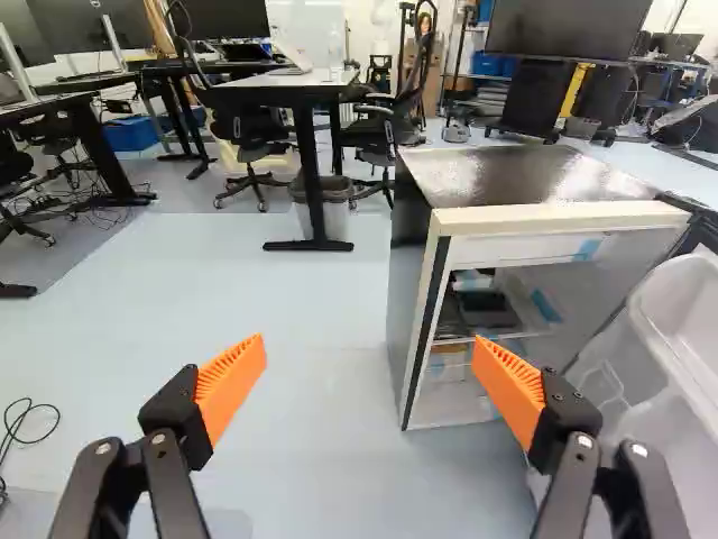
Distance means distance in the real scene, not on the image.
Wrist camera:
<question>Please compute the straight-line distance between the spot at (582, 407) and the spot at (669, 103).</question>
<answer>671.1 centimeters</answer>
<question>In this picture, how far from the camera is the fridge seen at (521, 213)?</question>
<answer>41.6 centimeters</answer>
<question>How far do you reckon the spot at (487, 423) is from the spot at (235, 472)?</question>
<answer>82.2 centimeters</answer>
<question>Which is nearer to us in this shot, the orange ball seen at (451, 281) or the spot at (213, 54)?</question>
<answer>orange ball not found</answer>
